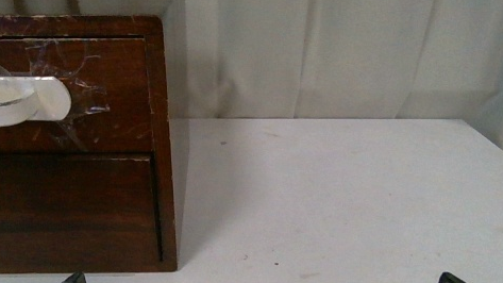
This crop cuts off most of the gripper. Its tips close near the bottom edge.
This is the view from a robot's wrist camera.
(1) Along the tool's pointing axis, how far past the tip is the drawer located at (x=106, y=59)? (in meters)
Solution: 0.200 m ahead.
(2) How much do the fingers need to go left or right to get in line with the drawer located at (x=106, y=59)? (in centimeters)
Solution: 8.0 cm left.
